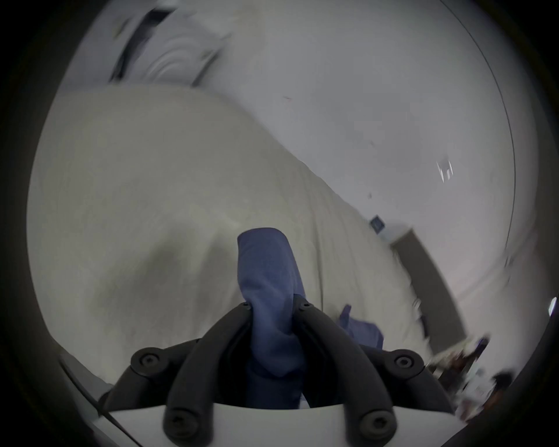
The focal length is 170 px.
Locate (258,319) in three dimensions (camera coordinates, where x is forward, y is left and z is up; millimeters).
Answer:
(82, 12, -53)

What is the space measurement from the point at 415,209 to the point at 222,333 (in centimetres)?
178.1

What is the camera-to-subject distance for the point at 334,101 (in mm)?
862

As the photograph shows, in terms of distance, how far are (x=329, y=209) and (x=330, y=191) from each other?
36.8 cm

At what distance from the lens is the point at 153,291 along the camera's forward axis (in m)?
0.140

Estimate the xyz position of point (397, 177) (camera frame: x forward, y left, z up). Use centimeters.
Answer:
(110.1, -96.3, 38.4)

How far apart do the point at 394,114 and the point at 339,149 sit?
1.700 ft

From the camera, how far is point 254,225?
1.054 feet

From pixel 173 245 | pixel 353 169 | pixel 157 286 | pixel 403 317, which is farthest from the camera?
pixel 353 169

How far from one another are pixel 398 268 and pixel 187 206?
4.511 feet

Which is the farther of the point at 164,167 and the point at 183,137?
the point at 183,137

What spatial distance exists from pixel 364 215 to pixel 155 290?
1.510 metres

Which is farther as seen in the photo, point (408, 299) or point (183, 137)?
point (408, 299)

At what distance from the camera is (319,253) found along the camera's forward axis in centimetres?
41.9

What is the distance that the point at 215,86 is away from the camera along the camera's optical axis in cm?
85.2

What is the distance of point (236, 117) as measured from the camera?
70.8 centimetres

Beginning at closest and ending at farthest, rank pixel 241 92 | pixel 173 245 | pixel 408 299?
pixel 173 245, pixel 408 299, pixel 241 92

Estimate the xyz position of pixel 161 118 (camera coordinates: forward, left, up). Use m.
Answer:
(0.305, 0.314, 0.283)

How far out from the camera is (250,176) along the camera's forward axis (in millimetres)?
423

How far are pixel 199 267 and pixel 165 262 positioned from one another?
0.046 meters

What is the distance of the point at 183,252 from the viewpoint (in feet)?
0.636

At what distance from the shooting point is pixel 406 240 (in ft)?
4.202

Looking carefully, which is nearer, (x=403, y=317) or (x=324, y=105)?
(x=403, y=317)
